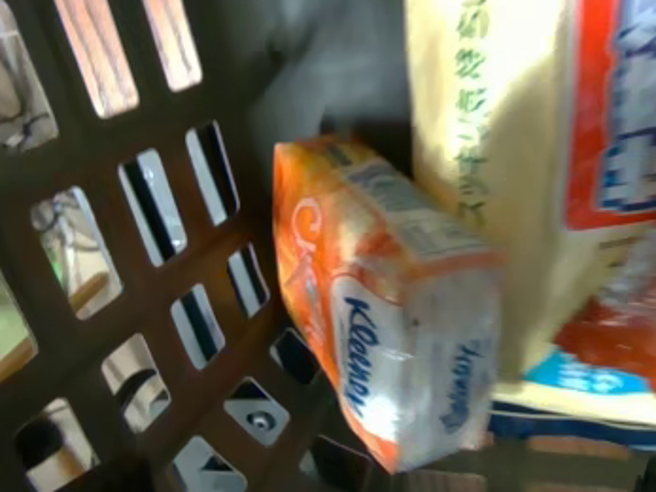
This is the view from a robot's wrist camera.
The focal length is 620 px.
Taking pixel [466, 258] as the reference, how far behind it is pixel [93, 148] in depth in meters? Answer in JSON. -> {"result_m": 0.020}
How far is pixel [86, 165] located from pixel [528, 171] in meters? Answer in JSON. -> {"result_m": 0.088}
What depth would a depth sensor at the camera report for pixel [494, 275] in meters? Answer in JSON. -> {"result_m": 0.111}
